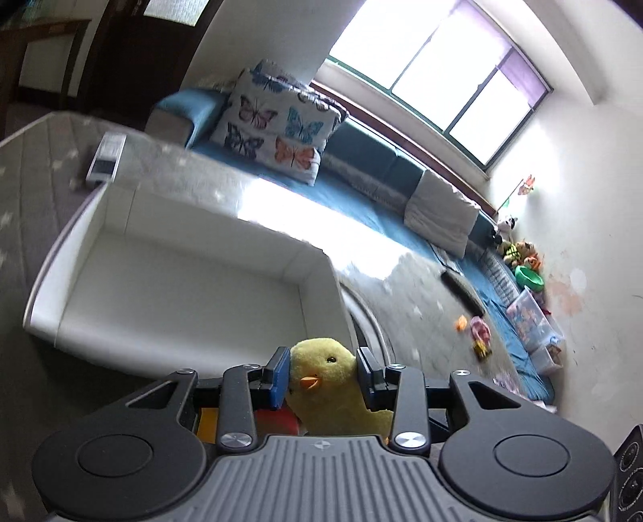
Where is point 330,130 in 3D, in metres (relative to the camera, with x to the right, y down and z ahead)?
(0.040, -0.845, 1.516)

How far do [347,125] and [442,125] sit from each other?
1.364m

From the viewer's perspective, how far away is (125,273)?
256 mm

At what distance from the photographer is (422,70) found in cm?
208.2

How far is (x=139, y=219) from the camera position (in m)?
0.275

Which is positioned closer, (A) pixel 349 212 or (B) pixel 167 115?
(B) pixel 167 115

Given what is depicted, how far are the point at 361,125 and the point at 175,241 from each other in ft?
6.073

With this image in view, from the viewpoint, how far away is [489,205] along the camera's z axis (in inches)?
96.59

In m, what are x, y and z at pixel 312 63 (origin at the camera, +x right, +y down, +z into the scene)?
(-0.073, -1.356, 1.491)

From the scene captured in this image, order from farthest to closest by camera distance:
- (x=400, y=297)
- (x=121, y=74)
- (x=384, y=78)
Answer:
(x=384, y=78)
(x=121, y=74)
(x=400, y=297)

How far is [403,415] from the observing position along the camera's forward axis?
7.1 centimetres

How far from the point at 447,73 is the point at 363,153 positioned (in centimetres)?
144.8

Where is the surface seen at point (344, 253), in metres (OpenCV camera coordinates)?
(0.037, -0.051, 0.533)

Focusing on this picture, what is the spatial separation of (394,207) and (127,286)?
1.961 m

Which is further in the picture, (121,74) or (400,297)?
(121,74)

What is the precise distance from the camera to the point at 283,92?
1.319 m

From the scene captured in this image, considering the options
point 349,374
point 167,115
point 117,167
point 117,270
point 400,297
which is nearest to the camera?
point 349,374

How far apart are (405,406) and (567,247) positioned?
8.191 feet

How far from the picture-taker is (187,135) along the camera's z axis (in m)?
0.991

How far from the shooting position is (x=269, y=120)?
4.470ft

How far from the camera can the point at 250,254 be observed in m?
0.349

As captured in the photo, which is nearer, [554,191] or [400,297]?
[400,297]

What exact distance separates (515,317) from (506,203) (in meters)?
1.211
